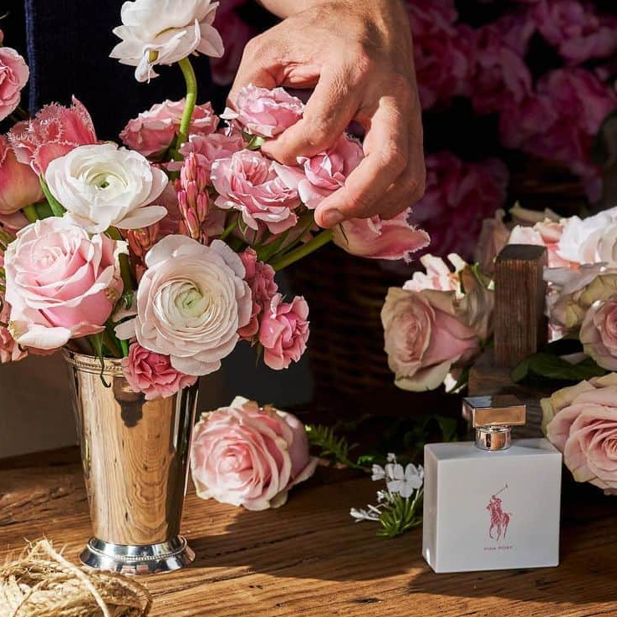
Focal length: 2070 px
What width must the gripper clear to close on the white perfume bottle? Give it in m. Just about 0.08 m.
How far from the camera would you say the white perfume bottle is? Give it in m. The camera is 1.21 m from the white perfume bottle.
